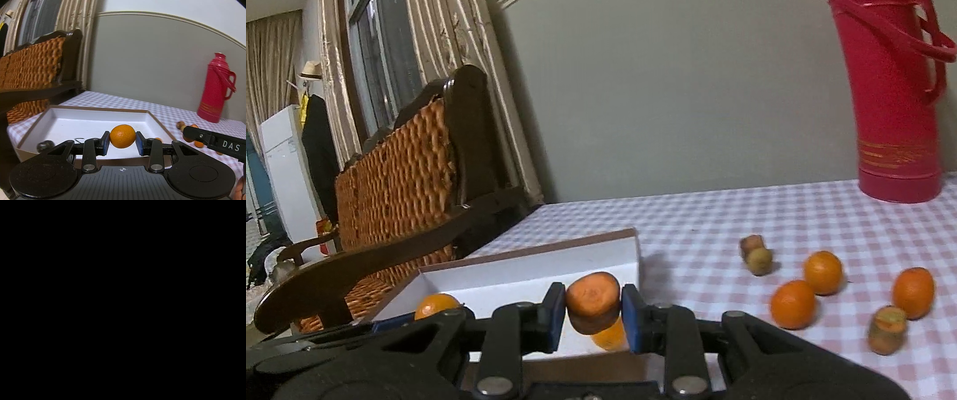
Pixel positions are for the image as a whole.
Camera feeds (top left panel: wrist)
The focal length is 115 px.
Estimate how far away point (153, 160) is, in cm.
6.8
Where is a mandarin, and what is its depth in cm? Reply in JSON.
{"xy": [122, 136], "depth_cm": 13.4}
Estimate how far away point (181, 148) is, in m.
0.084
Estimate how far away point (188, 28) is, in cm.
47.9
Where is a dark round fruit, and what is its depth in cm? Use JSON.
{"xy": [45, 144], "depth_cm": 17.1}
